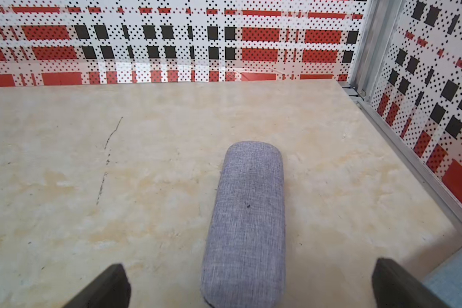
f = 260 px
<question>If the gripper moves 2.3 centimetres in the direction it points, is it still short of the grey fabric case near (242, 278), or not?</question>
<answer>Yes.</answer>
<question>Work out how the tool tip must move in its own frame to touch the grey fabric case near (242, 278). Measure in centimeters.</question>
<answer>Left 0.5 centimetres; down 6.9 centimetres; forward 5.2 centimetres.</answer>
